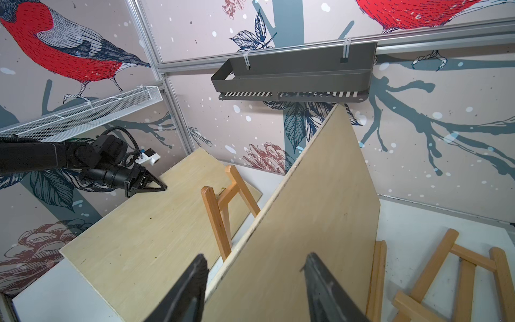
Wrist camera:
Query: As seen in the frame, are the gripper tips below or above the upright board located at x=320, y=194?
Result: below
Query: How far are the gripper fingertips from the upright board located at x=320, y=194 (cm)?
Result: 20.5 centimeters
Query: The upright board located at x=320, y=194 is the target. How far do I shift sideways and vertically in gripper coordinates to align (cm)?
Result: right 9.6 centimeters, down 8.1 centimeters
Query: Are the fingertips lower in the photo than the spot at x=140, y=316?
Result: no
